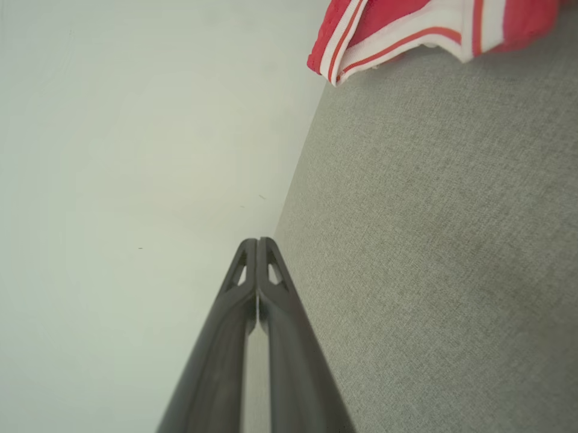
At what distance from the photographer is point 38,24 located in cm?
48.0

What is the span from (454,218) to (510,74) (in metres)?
0.085

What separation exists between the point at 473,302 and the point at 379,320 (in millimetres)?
76

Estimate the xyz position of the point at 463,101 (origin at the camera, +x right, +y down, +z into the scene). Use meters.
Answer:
(0.112, -0.074, 0.201)

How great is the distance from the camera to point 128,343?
0.722 metres

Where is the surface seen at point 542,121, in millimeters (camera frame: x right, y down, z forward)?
(124, -46, 152)

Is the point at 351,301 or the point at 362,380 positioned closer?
the point at 362,380

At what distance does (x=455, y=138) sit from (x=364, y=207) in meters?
0.097

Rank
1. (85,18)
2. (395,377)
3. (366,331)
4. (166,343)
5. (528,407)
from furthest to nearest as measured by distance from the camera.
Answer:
(166,343), (85,18), (366,331), (395,377), (528,407)

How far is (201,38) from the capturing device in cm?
53.6

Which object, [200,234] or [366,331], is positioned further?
[200,234]

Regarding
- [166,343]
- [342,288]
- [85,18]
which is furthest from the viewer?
[166,343]

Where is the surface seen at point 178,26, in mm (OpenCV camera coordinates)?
(-194, -334, 524)

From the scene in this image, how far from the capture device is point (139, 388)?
0.777 meters

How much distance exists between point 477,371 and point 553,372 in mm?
34

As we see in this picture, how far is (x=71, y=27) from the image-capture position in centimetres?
49.3

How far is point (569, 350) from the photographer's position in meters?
0.120

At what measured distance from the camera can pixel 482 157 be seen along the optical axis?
0.580 feet

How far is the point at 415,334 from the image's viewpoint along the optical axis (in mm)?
189

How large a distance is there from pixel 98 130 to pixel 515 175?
64.1 cm

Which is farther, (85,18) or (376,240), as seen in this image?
(85,18)

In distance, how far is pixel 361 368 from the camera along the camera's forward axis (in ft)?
0.737

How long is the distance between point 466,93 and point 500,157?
0.057 m
